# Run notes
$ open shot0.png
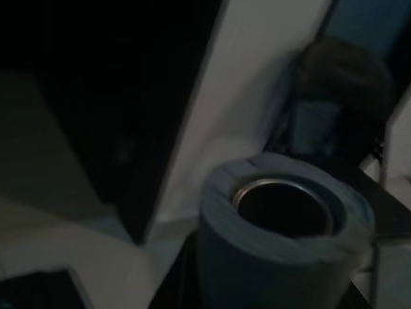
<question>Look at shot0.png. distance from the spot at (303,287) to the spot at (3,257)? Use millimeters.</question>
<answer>They're about 1018 millimeters apart.</answer>
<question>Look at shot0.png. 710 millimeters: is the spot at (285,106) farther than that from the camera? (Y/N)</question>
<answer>Y</answer>
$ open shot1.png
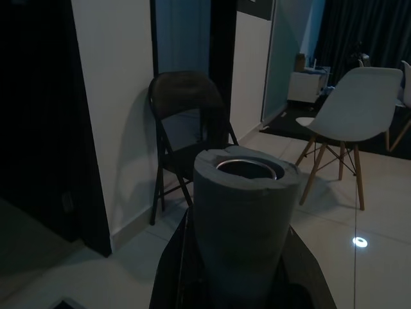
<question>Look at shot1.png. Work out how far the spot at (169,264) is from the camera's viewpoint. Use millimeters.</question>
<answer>The depth is 70 millimeters.</answer>
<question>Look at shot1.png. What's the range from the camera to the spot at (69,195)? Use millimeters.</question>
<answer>Its depth is about 1047 millimeters.</answer>
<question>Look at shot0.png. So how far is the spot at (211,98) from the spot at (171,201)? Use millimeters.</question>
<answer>The distance is about 324 millimeters.</answer>
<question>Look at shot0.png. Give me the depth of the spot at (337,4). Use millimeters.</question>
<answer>I'd estimate 991 millimeters.</answer>
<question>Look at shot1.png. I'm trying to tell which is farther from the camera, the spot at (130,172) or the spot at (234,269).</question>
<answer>The spot at (130,172), I'd say.</answer>
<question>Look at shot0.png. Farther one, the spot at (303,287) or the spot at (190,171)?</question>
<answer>The spot at (190,171) is further away.</answer>
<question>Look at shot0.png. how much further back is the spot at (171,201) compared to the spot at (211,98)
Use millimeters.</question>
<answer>Roughly 148 millimeters farther from the camera.</answer>
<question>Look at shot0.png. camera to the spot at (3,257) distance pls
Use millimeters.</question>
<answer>About 919 millimeters.</answer>
